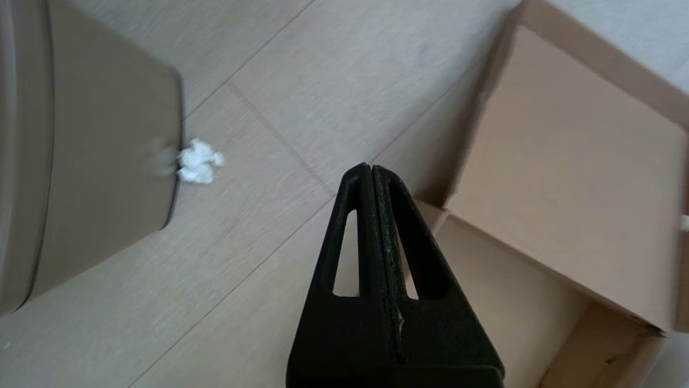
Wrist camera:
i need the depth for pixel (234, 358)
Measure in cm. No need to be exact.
56 centimetres.
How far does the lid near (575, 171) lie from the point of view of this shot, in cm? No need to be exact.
50 centimetres.
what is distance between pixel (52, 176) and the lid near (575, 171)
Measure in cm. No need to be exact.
55 centimetres.
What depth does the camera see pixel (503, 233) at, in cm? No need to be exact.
45 centimetres.
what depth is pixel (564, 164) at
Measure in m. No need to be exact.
0.50 metres.
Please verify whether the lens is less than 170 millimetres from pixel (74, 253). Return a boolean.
False
